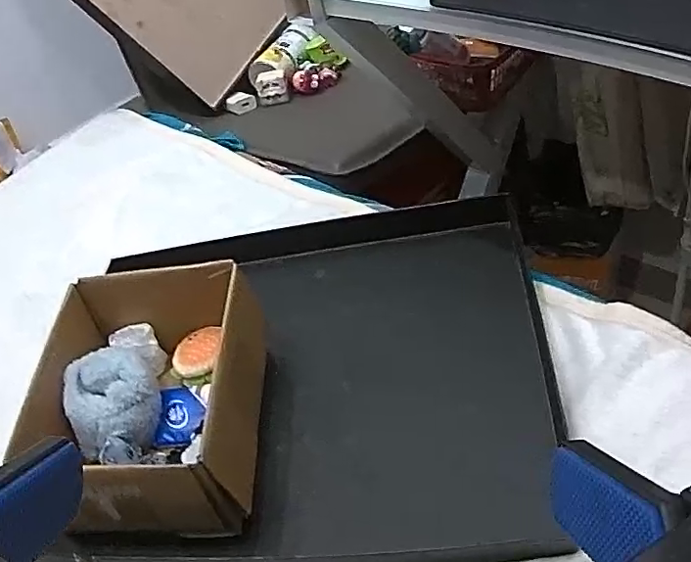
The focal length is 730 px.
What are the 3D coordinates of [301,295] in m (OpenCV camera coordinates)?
(-0.041, 0.013, 0.687)

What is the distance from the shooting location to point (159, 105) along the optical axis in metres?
1.107

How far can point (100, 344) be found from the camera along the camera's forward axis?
0.630 meters

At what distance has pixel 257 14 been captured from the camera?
1.160 m

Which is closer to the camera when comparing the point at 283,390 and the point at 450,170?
the point at 283,390

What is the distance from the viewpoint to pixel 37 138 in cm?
190.0

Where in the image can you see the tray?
[411,405]

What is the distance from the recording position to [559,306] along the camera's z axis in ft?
1.964

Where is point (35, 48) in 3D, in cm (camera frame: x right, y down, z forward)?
(-85.6, -64.5, 182.0)

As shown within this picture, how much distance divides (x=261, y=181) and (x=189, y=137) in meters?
0.188

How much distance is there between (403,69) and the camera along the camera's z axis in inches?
32.24

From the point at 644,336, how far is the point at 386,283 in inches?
9.55

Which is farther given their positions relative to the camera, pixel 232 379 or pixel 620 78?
pixel 620 78

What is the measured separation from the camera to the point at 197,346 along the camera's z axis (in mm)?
603

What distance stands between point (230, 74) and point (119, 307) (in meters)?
0.600

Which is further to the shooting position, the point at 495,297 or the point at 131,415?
the point at 495,297

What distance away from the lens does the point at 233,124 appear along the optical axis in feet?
3.479

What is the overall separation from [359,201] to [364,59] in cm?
15.7
